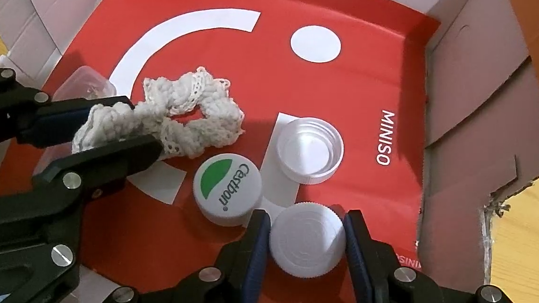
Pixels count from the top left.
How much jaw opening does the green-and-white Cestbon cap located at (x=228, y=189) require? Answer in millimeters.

29 millimeters

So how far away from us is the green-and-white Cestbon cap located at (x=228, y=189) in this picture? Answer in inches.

4.5 inches

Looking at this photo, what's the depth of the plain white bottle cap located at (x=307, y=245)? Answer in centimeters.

10.6 centimeters

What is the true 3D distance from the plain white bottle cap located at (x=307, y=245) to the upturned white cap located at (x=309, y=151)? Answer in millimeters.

43 millimeters

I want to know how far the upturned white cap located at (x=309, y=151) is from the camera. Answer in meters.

0.132 meters

